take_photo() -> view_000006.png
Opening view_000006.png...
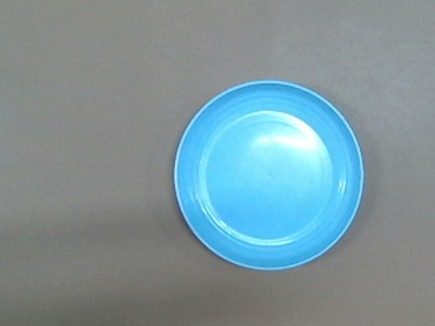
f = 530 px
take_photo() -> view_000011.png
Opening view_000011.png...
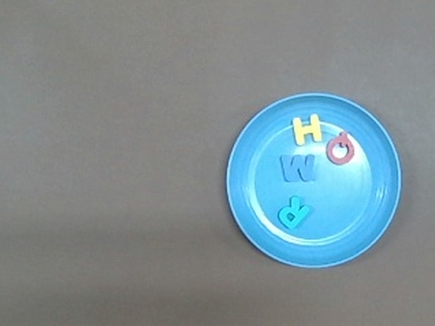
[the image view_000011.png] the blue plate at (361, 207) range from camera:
62.1 cm
